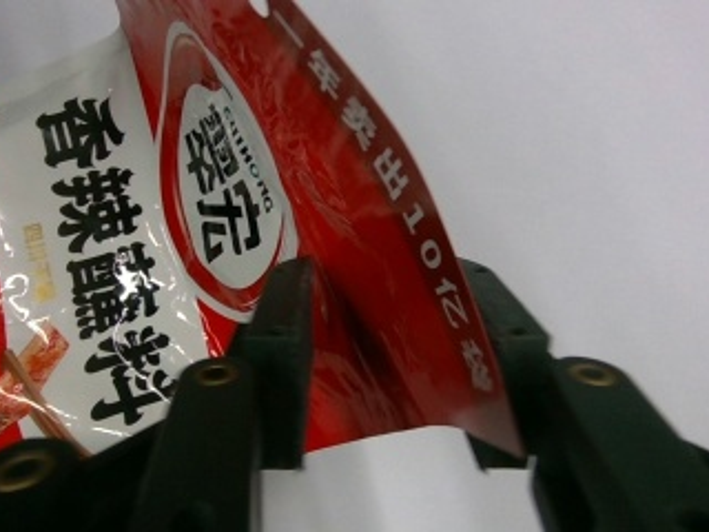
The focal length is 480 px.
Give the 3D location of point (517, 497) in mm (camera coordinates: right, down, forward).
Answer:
(61, 87, 183)

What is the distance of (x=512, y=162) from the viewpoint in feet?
0.742

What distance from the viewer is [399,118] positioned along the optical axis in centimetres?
22.4

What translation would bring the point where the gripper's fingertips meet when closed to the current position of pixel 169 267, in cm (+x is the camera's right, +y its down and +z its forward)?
(-6.9, -0.6, 5.2)

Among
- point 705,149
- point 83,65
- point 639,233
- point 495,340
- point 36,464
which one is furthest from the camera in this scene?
point 705,149

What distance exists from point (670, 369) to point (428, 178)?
131 mm

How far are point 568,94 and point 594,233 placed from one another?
2.93 inches

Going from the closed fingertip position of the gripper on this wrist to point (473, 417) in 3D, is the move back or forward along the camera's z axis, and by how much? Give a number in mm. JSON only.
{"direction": "back", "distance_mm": 35}

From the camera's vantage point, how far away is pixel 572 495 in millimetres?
65

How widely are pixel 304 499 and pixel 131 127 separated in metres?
0.152

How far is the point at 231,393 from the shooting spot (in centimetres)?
6.5

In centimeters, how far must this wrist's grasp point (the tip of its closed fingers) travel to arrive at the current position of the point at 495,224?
12.0

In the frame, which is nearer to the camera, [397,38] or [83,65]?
[83,65]

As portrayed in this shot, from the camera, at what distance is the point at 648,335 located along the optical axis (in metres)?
0.211

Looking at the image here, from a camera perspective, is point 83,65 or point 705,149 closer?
point 83,65

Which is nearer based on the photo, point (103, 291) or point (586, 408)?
point (586, 408)

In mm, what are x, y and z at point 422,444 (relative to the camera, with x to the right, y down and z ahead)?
(25, 68, 183)

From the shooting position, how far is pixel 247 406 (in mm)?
62

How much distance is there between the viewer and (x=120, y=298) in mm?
161

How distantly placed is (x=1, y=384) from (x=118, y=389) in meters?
0.037

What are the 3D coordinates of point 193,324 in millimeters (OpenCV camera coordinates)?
(-54, 20, 160)

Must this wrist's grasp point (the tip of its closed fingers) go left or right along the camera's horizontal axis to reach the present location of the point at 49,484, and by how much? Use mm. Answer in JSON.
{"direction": "left", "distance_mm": 39}

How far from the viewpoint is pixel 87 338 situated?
0.509ft

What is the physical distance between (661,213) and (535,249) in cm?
6.9

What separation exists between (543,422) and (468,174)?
0.538 ft

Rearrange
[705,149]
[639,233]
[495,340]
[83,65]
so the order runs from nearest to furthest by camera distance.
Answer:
[495,340], [83,65], [639,233], [705,149]

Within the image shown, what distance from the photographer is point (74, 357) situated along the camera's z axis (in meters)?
0.153
